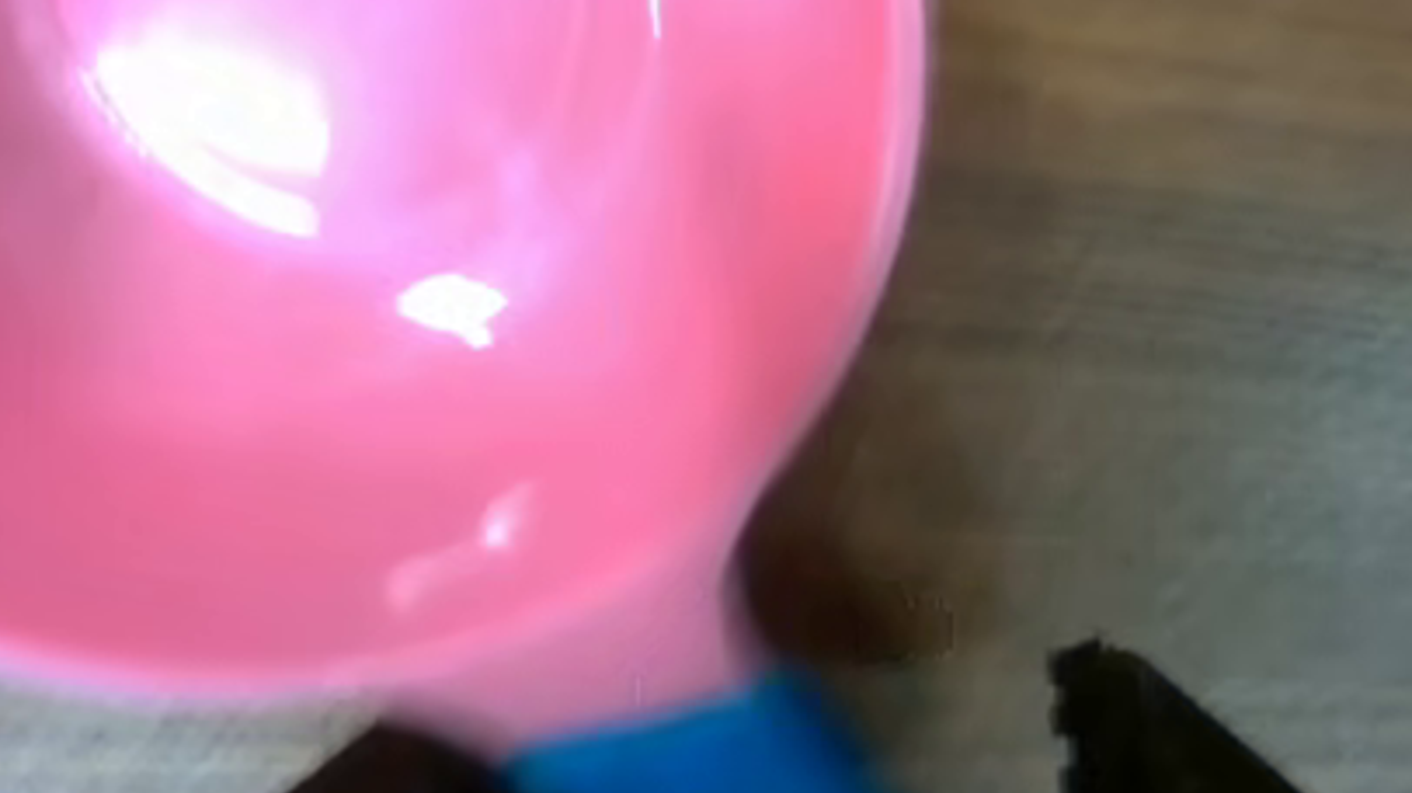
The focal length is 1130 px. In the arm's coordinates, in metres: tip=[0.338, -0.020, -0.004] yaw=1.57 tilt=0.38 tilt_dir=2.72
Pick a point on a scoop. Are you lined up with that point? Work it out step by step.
Scoop: pixel (304, 165)
Going straight down, the gripper lands at: (796, 655)
Gap right in the picture: about -0.039 m
Gap up in the picture: about 0.045 m
Picture right, in the arm's axes = (cos(yaw), sin(yaw)) = (cos(1.57), sin(1.57)) = (0.001, 1.000)
Picture up, in the arm's axes = (-sin(yaw), cos(yaw)) = (-1.000, 0.001)
Move = gap right * picture right + gap up * picture up = -0.039 * (0.001, 1.000) + 0.045 * (-1.000, 0.001) = (-0.045, -0.039) m
Goal = tip + move = (0.338, -0.020) + (-0.045, -0.039) = (0.293, -0.059) m
Length of the move = sqrt((-0.045)^2 + (-0.039)^2) = 0.060 m
Lined up (within 0.02 m)? 0.060 >= 0.02, so no
